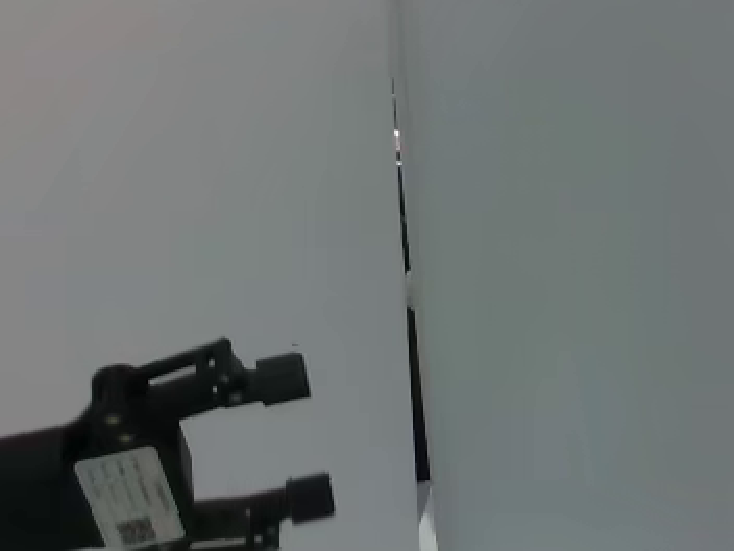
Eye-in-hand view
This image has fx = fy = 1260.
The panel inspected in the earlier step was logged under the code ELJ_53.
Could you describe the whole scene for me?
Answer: Two plain, pale grey surfaces fill most of the view, with a narrow dark gap running between them. A two-fingered mechanical hand reaches in from one side, and nothing is held between its fingers.
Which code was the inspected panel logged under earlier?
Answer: The panel was logged under the code ELJ_53.
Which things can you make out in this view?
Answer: Black gripper, white sticker, two pale grey panels, dark gap
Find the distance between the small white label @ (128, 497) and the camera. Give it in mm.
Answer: about 476 millimeters
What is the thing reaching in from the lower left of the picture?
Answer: A robot gripper
